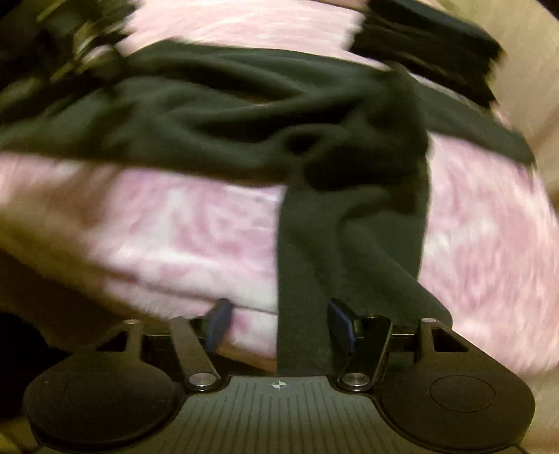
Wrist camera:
Question: Of the spot at pixel <177, 77> and the spot at pixel <385, 166>, which lies nearer to the camera?
Answer: The spot at pixel <385, 166>.

Question: I want to know how far the spot at pixel <451, 116> is from the camera. Report lengths in cm.
Answer: 31.4 centimetres.

Question: Depth-wise, which is further back, the spot at pixel <326, 256> or the spot at pixel <154, 224>?
Answer: The spot at pixel <154, 224>.

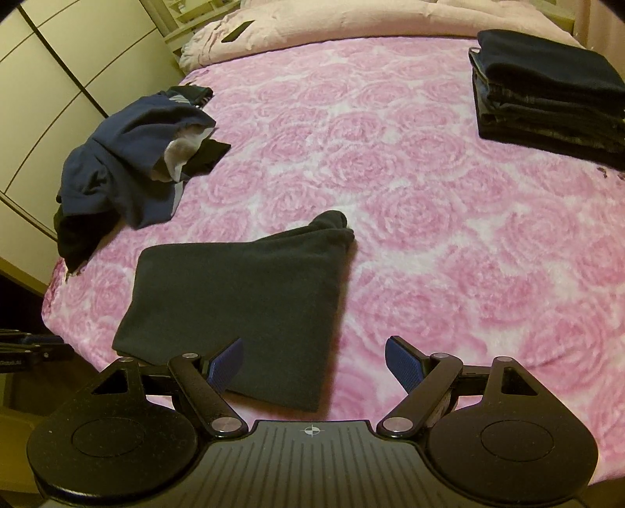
Question: Of the spot at pixel <546, 279> and the spot at pixel <418, 376>, which lies nearer to the camera?
Answer: The spot at pixel <418, 376>.

Question: I want to know how far the spot at pixel <261, 303> is from the camera. Report lengths in cm.
Answer: 34.9 centimetres.

Question: Depth-wise, which is further back, the spot at pixel <386, 227> or the spot at pixel <154, 208>?
Answer: The spot at pixel <154, 208>.

